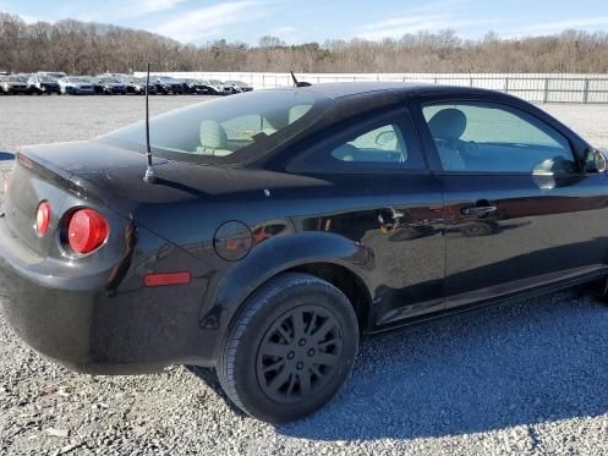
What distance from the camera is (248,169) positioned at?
9.50 ft

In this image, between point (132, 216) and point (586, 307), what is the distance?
3336 millimetres

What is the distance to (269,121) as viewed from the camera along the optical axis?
129 inches

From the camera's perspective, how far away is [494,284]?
3581mm

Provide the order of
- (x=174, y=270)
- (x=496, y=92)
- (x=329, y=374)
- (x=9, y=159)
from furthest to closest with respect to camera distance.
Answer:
(x=9, y=159)
(x=496, y=92)
(x=329, y=374)
(x=174, y=270)

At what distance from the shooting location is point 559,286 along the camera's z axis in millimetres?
3930

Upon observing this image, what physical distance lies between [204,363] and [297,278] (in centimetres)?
55

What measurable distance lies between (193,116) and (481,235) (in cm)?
175

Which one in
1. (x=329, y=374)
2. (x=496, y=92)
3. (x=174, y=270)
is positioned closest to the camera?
(x=174, y=270)

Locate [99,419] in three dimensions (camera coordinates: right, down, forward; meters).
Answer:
(-0.94, 0.88, 2.99)

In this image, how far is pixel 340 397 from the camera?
321 cm

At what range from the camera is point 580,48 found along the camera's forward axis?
227ft

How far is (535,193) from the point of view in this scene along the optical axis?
143 inches

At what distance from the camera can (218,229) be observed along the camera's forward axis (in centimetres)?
265

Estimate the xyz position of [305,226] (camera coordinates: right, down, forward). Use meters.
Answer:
(0.01, -0.01, 2.85)

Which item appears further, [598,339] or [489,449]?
[598,339]

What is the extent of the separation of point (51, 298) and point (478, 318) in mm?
2736

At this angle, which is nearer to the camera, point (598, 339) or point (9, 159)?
point (598, 339)

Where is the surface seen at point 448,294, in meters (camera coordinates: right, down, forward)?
(0.78, 0.36, 3.41)

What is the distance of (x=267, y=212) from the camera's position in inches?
109

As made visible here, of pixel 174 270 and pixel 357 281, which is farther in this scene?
pixel 357 281

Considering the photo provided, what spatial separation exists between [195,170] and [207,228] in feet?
1.15

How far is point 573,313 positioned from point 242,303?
2.64 metres
